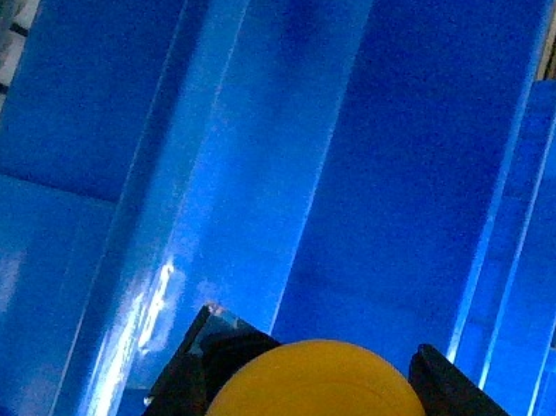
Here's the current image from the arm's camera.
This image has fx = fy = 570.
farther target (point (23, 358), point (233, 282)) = point (233, 282)
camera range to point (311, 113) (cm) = 53
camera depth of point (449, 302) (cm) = 47
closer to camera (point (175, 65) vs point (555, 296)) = point (175, 65)
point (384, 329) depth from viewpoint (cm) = 49
